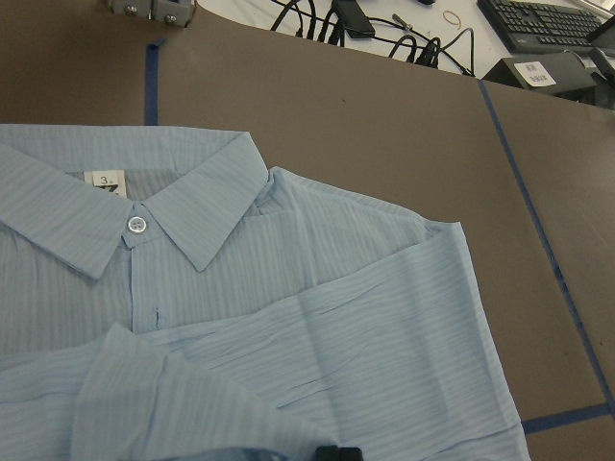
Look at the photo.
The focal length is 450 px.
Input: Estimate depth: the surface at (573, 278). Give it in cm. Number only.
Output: 47
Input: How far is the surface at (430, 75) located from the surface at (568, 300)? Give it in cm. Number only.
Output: 29
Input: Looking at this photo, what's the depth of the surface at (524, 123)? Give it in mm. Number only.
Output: 572
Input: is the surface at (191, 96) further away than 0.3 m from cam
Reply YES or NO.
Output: YES.
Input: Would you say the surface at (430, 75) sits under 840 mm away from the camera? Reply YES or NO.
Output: YES.
